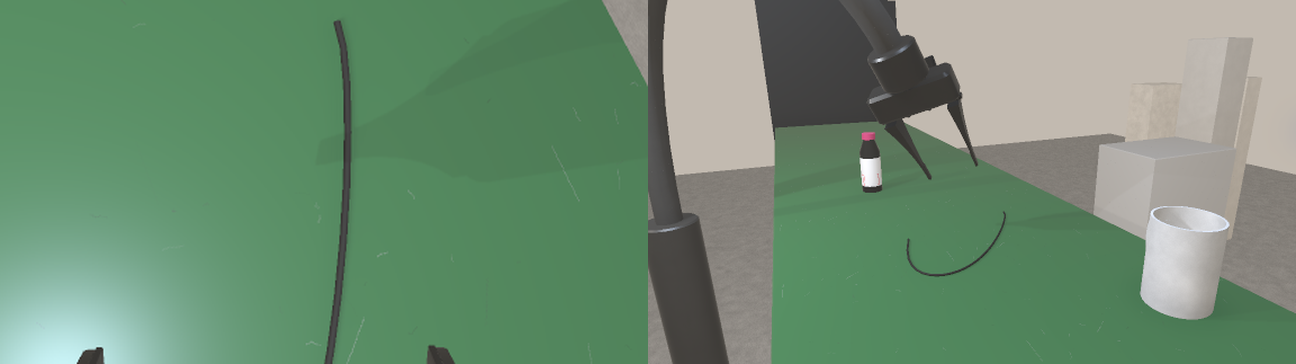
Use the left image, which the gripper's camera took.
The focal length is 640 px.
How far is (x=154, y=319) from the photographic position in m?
0.261

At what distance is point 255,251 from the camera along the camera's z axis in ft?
0.923

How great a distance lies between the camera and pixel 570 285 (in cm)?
35.0

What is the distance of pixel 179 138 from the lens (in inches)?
10.68

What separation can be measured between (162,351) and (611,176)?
26.0 centimetres

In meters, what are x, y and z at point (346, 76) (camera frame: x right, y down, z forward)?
(0.011, -0.050, 0.302)

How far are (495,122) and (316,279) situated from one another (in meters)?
0.128

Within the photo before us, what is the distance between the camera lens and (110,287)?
255mm

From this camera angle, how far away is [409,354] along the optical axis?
308 millimetres

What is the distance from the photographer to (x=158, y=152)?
267mm

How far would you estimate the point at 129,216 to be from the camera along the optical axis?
0.260 meters

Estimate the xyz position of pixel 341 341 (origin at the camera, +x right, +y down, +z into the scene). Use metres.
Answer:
(0.008, 0.073, 0.294)

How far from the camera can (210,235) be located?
274 mm

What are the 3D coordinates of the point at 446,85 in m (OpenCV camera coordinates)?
(0.062, -0.049, 0.328)
